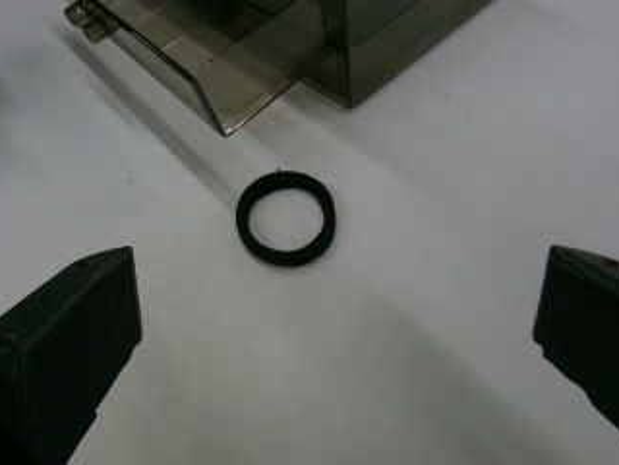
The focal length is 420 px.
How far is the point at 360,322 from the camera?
157mm

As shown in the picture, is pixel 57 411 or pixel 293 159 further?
pixel 293 159

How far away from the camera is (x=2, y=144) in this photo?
0.25m

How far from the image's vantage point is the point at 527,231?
0.17m

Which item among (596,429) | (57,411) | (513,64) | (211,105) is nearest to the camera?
(57,411)

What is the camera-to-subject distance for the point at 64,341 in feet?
0.21

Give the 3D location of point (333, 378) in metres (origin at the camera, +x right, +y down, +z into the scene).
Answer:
(0.008, 0.051, 0.147)

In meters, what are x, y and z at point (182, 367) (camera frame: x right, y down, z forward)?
(-0.048, 0.051, 0.157)

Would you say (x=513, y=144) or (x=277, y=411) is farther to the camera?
(x=513, y=144)

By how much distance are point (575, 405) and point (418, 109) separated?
14.3 centimetres

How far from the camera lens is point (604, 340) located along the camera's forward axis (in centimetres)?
7.6

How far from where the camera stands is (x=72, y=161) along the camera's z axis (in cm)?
23.1

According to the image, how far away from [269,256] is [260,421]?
0.205 feet

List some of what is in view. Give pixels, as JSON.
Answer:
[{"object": "small black ring", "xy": [287, 216]}, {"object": "smoky clear drawer box", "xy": [275, 49]}]

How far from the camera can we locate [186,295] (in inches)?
6.84

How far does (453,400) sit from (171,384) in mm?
100

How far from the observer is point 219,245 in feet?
0.61

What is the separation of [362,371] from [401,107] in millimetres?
133
